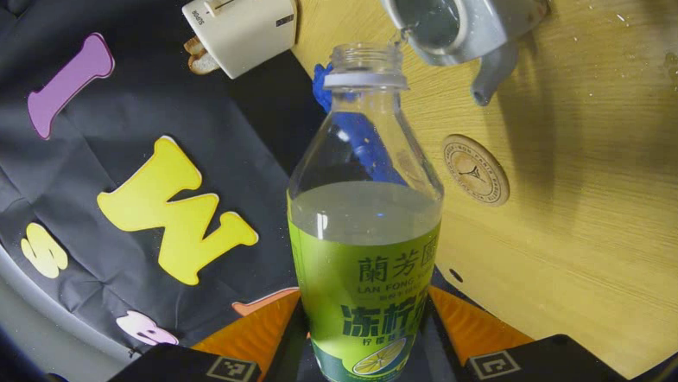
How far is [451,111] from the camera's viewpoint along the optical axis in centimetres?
27.0

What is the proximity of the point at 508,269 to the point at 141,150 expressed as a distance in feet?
2.600

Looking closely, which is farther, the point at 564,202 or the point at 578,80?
the point at 564,202

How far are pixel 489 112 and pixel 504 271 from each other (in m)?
0.366

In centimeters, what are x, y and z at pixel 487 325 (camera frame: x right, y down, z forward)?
(6.0, 6.6, 8.9)

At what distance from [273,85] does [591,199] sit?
581 mm

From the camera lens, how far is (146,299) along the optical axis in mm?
598

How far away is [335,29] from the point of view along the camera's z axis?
0.338 metres

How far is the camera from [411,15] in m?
0.116

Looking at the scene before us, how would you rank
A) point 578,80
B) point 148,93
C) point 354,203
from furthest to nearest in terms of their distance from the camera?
point 148,93 > point 578,80 > point 354,203

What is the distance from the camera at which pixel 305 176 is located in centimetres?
9.6

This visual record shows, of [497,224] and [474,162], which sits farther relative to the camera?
[497,224]

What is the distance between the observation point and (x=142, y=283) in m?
0.584

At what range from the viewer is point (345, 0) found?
0.258 meters

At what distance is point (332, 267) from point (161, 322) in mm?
898

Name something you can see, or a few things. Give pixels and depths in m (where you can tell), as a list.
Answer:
- round coaster [476, 170]: 0.309 m
- pale teapot [459, 4]: 0.083 m
- clear water bottle [364, 207]

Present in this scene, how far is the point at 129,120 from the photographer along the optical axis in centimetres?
45.6

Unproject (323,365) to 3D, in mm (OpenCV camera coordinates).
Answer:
(-11, 111, 124)
